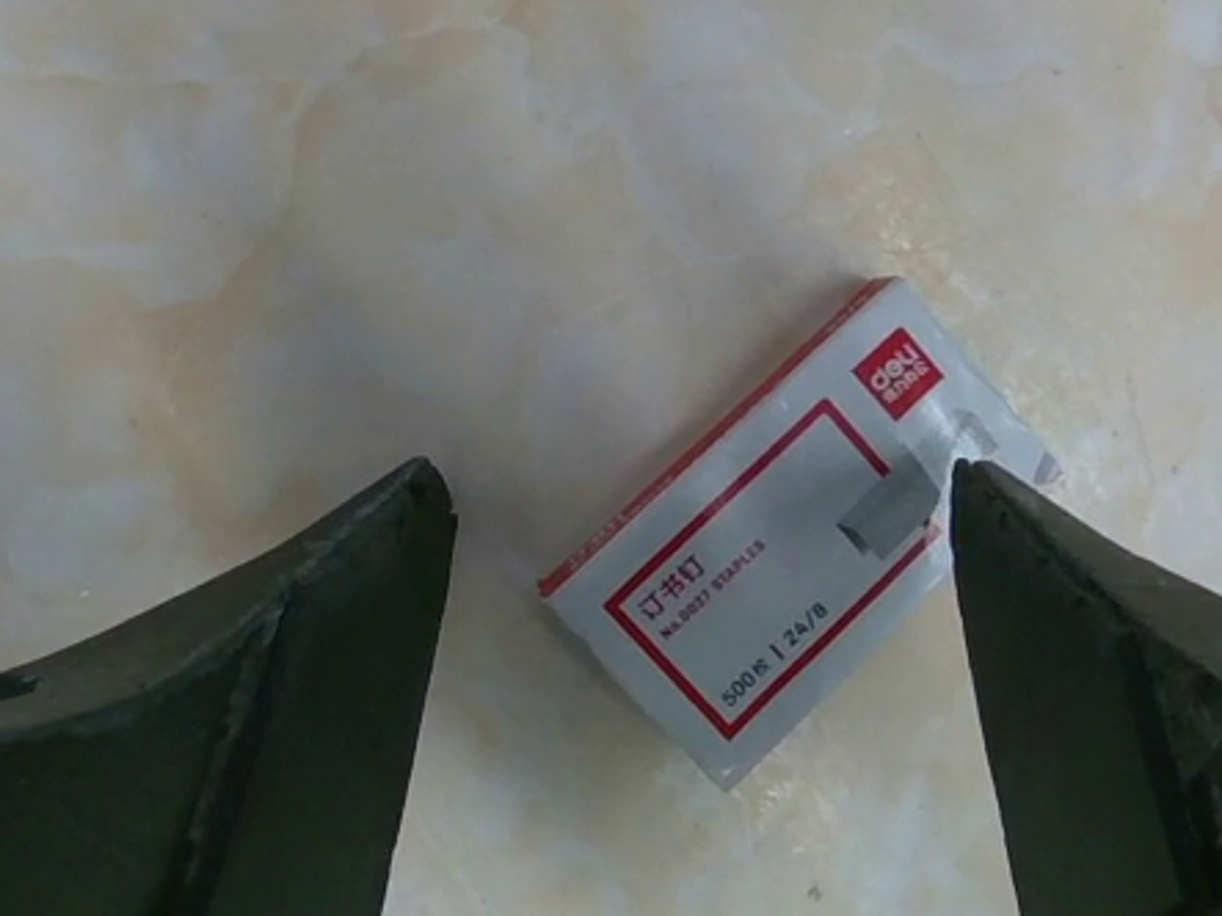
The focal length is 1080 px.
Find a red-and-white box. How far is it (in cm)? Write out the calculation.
Pixel: (746, 583)
Endpoints: (628, 691), (975, 372)
Span in pixels = √((975 - 628)² + (691 - 372)²) = 471 px
True span ≈ 6.7 cm
Distance = focal length × true span / span in pixels = 1080 × 6.7 / 471 = 15.4 cm
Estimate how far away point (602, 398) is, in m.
0.158
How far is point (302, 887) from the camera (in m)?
0.095
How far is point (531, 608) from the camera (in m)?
0.157
